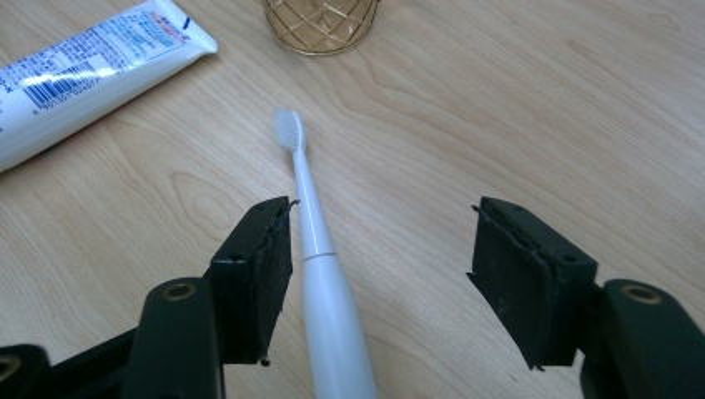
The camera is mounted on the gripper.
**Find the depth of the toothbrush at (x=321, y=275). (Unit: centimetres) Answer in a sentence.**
From where the picture was taken, the toothbrush at (x=321, y=275) is about 15.7 centimeters away.

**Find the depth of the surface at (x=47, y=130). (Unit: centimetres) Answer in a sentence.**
From where the picture was taken, the surface at (x=47, y=130) is about 18.7 centimeters away.

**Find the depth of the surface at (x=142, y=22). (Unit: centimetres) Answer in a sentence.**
From where the picture was taken, the surface at (x=142, y=22) is about 21.3 centimeters away.

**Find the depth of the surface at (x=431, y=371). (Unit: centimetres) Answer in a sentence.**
From where the picture was taken, the surface at (x=431, y=371) is about 16.2 centimeters away.

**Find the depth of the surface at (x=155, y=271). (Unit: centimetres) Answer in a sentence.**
From where the picture was taken, the surface at (x=155, y=271) is about 17.6 centimeters away.

